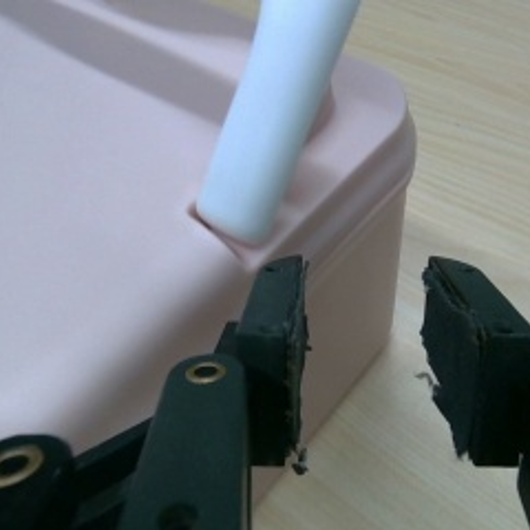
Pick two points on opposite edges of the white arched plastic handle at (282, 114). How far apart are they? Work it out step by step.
Actual size ≈ 1.8 cm
Endpoints: (234, 96), (311, 125)
Apparent size = √((311 − 234)² + (125 − 96)²) = 82 px
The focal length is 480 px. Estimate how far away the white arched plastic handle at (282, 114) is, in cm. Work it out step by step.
Depth = focal length × actual size ÷ apparent size = 480 × 1.8 ÷ 82 = 10.5 cm
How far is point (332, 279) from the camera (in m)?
0.156
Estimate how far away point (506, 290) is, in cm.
27.1
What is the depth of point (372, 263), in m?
0.178
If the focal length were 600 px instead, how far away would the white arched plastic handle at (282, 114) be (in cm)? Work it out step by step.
Depth = focal length × actual size ÷ apparent size = 600 × 1.8 ÷ 82 = 13.2 cm
